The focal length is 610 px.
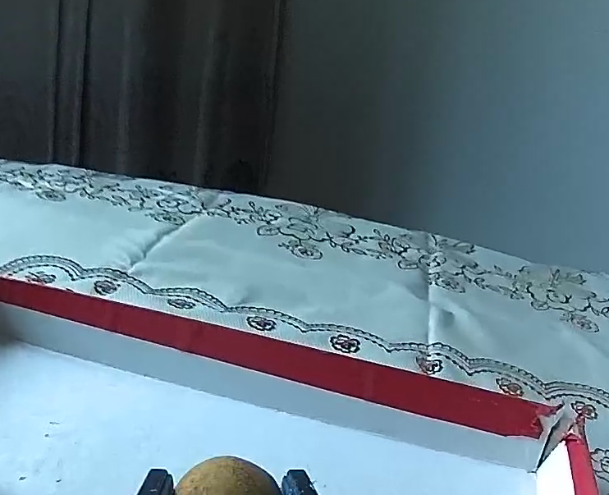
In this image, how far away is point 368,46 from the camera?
119.1cm

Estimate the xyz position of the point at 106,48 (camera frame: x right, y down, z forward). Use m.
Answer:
(-0.314, -0.336, 0.942)

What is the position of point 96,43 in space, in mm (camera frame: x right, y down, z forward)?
(-326, -343, 927)

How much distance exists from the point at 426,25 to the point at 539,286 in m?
0.76

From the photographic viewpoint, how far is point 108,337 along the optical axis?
0.29m

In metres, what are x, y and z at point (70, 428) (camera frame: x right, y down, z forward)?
(-0.102, 0.077, 0.245)

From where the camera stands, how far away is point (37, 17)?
0.82 m

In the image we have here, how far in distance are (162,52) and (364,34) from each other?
39.9 cm

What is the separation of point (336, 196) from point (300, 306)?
0.90 m

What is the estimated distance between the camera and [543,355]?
0.40 meters

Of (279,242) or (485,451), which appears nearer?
(485,451)

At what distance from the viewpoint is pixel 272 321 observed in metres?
0.38

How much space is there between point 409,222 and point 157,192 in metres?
0.72

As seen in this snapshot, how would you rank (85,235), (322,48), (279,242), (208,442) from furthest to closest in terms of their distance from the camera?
1. (322,48)
2. (279,242)
3. (85,235)
4. (208,442)

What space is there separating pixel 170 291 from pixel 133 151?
71.3 cm

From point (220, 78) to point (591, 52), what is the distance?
0.73m

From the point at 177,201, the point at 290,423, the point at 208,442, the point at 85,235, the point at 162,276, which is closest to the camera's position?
the point at 208,442

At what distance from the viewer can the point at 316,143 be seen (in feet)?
4.24

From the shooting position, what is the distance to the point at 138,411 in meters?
0.27

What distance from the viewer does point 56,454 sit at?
22.8cm

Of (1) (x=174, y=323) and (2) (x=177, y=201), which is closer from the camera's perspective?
(1) (x=174, y=323)

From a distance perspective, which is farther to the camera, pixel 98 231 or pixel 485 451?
pixel 98 231

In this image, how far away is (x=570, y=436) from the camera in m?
0.25
